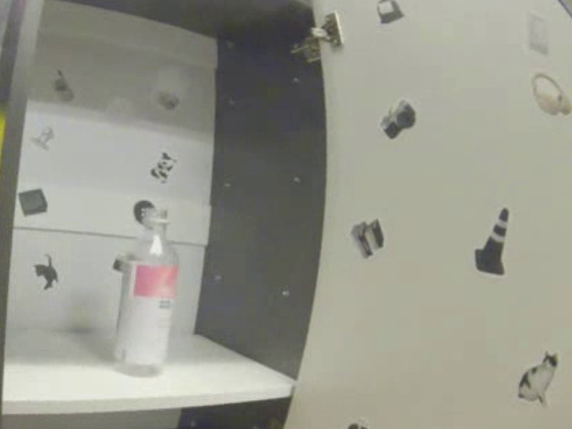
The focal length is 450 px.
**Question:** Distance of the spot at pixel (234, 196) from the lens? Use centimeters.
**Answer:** 70.9 centimeters

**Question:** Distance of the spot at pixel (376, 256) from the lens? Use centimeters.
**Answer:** 47.8 centimeters

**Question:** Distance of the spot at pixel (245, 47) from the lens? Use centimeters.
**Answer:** 72.9 centimeters

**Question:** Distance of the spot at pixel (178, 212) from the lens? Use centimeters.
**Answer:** 71.3 centimeters

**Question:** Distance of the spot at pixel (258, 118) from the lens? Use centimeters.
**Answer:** 68.5 centimeters

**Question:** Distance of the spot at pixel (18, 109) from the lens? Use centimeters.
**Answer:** 28.0 centimeters

